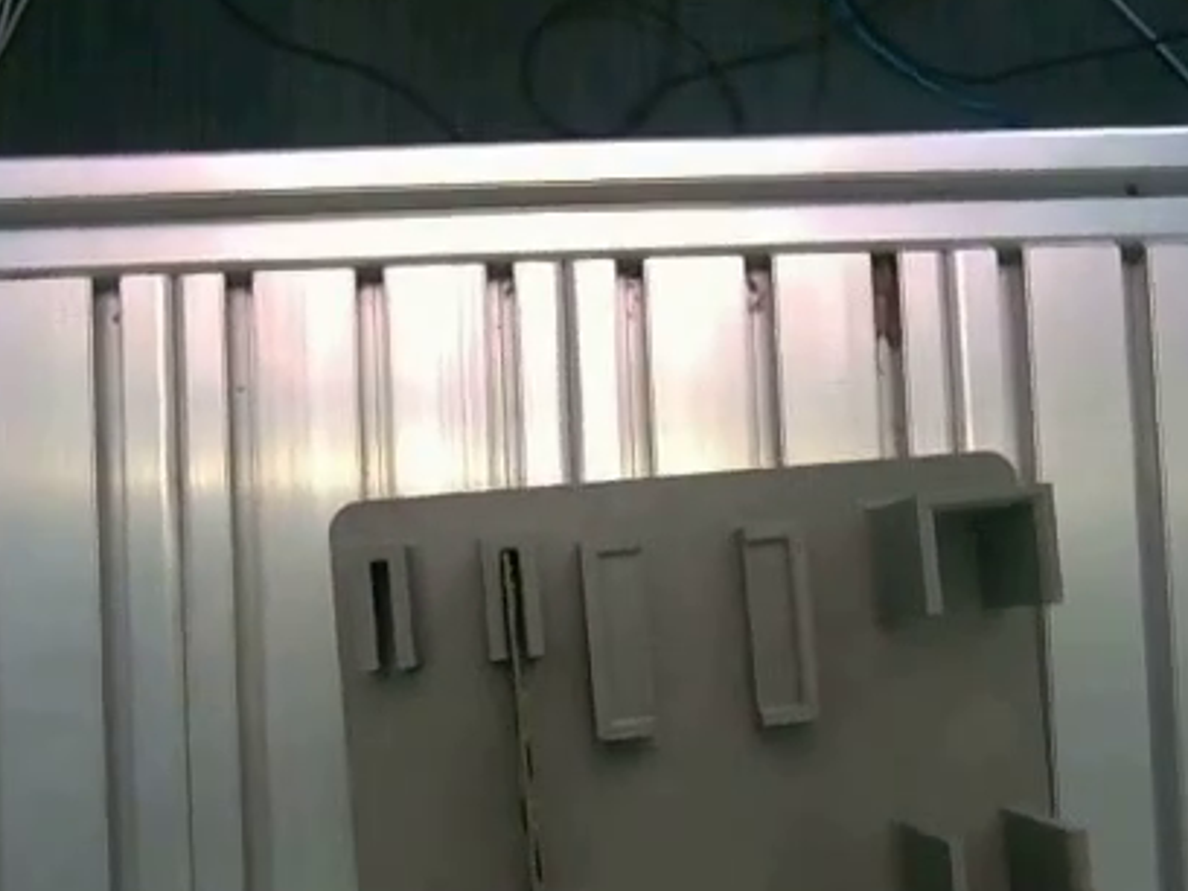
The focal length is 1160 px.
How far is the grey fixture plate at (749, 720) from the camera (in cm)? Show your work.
Physical span ≈ 20.6 cm
Edges: (356, 827), (1047, 772)
Span in the image = sqrt((1047 - 356)^2 + (827 - 772)^2) = 693 px
Distance from the camera = focal length * physical span / span in the image = 1160 * 20.6 / 693 = 34.5 cm
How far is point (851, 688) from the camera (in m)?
0.34
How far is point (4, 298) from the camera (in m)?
0.35
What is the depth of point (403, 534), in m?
0.34
